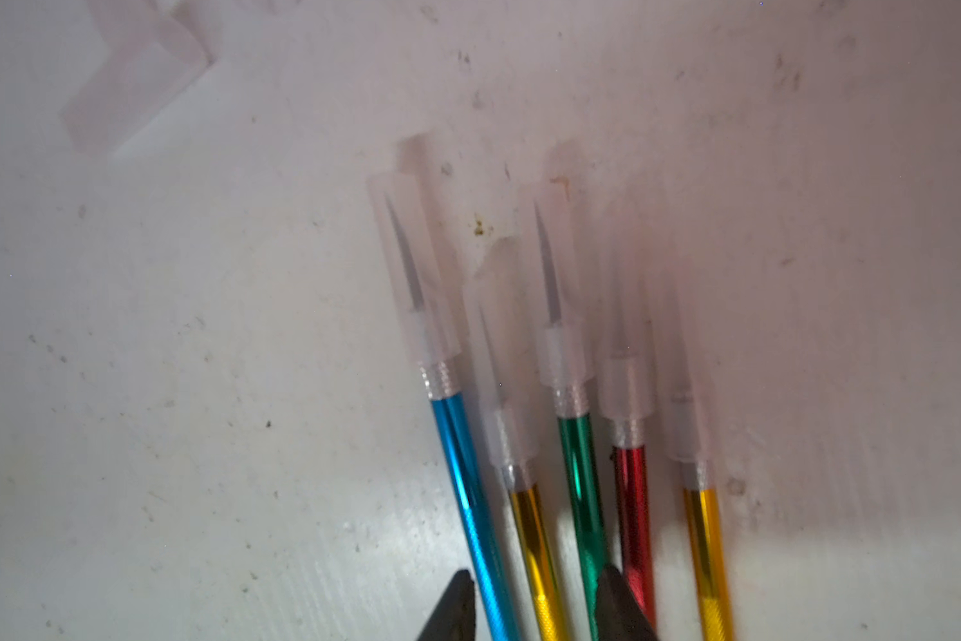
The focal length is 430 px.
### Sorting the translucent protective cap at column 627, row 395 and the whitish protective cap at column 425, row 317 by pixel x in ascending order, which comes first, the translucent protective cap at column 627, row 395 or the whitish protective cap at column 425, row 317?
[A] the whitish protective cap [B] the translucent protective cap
[A] the whitish protective cap

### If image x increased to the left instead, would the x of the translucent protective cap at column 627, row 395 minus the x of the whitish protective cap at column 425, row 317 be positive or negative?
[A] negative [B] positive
[A] negative

